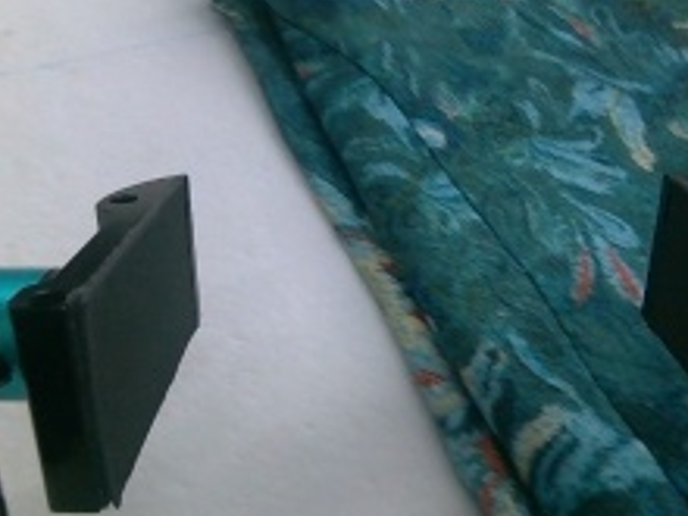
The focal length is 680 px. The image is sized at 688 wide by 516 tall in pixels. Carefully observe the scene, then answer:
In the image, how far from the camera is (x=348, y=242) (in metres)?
0.15

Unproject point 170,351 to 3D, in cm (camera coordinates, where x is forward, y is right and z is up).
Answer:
(9.1, -2.3, -1.2)

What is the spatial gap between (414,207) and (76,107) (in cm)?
9.4

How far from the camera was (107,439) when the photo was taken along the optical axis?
73 millimetres

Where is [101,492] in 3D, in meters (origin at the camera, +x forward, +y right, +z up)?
(0.073, -0.025, -0.024)

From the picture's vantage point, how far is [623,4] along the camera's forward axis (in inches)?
8.58

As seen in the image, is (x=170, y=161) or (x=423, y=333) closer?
(x=423, y=333)

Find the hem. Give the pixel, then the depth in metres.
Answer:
[436,351], 0.137 metres

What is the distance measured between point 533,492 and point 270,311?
6.2cm

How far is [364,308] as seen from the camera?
14.7 centimetres

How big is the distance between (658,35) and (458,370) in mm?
143

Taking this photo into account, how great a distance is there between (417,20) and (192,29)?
0.222 feet

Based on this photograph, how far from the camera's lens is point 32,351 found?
2.67 inches

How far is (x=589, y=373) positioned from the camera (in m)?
0.13

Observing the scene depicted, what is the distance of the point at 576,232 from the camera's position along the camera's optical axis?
0.15 meters

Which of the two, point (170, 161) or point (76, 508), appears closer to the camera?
point (76, 508)

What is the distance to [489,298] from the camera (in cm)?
13.7
